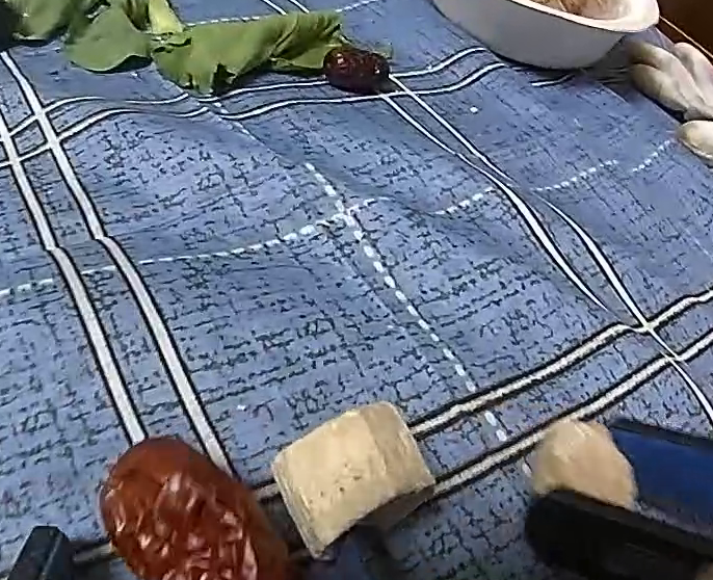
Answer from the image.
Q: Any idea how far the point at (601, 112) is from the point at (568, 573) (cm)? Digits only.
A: 24.2
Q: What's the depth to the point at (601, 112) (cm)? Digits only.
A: 30.5
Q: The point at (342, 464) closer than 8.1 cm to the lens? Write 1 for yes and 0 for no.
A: 0
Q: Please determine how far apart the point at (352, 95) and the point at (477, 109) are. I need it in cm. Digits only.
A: 5.6
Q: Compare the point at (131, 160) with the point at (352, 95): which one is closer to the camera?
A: point at (131, 160)
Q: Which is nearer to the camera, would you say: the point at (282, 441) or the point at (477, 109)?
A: point at (282, 441)
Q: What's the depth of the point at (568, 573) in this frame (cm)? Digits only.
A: 13.6
